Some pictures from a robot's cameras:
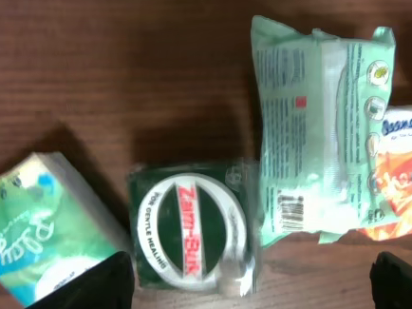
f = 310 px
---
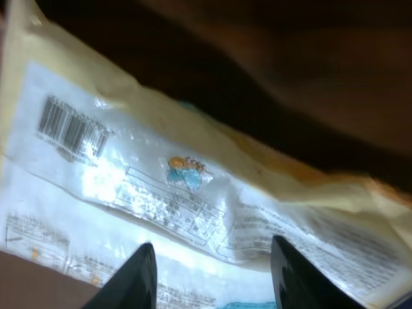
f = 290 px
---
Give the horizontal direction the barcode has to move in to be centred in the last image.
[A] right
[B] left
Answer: A
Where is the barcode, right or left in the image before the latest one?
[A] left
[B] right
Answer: B
